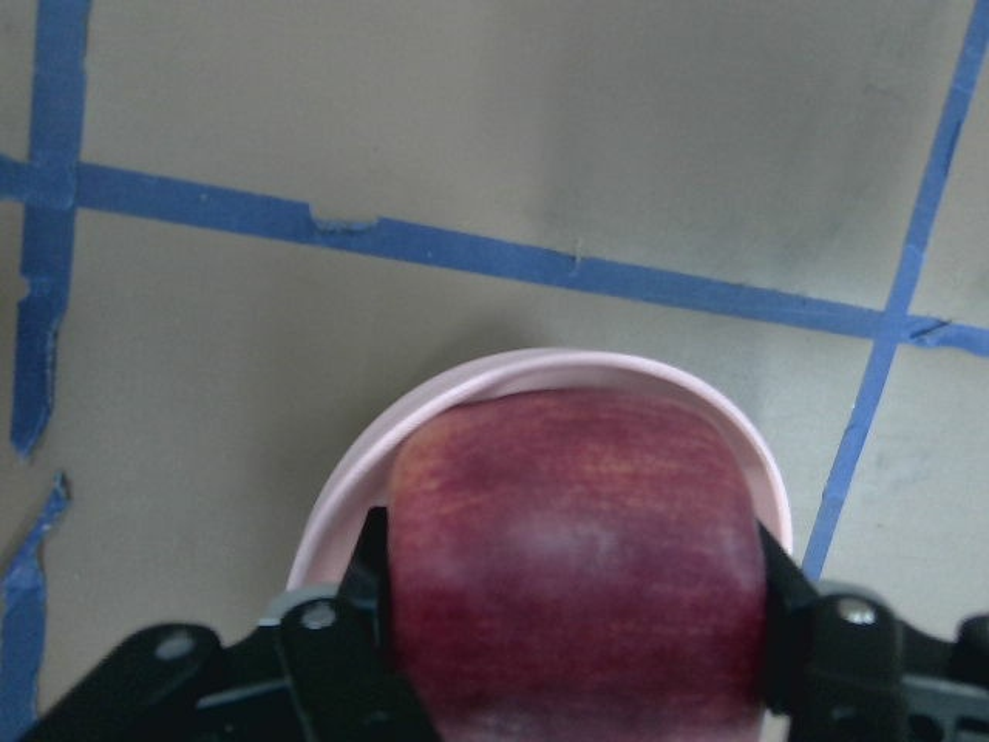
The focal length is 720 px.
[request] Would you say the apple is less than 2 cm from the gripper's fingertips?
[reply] no
